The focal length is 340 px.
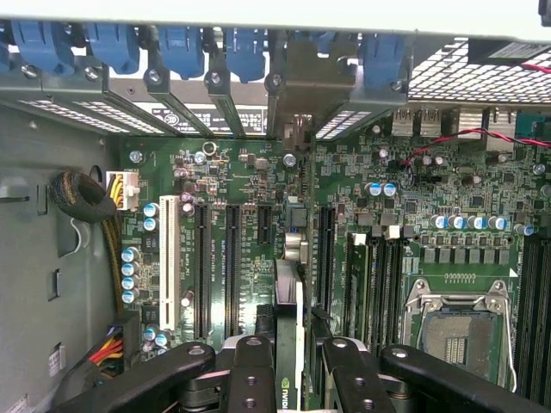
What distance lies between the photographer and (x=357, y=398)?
0.248 feet

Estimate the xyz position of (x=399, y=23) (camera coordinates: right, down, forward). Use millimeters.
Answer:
(27, -41, 73)

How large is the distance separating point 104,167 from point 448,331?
0.256 m

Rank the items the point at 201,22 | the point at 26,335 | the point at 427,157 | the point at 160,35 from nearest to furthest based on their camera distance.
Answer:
the point at 201,22, the point at 160,35, the point at 26,335, the point at 427,157

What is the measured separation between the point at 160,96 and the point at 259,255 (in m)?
0.132

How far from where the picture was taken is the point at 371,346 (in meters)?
0.233

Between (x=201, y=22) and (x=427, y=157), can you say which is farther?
(x=427, y=157)

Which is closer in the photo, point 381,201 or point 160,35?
point 160,35

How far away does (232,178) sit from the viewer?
0.735ft

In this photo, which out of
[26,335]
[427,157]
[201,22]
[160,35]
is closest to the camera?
[201,22]

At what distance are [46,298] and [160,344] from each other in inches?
3.35

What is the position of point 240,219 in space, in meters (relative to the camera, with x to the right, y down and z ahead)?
(-0.023, 0.006, 0.225)

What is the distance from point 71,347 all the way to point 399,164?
224 mm

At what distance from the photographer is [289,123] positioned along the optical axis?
6.77 inches

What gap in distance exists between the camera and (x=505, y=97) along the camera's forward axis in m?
0.177

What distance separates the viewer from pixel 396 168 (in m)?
0.225

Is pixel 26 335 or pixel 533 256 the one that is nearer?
pixel 26 335

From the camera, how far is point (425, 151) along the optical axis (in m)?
0.222

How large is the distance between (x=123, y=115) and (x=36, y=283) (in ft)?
0.286

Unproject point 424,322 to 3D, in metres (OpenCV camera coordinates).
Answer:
(0.104, 0.078, 0.233)

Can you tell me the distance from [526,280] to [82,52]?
0.287 meters

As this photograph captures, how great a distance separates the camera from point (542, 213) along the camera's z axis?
0.760 ft

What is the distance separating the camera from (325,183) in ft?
0.740
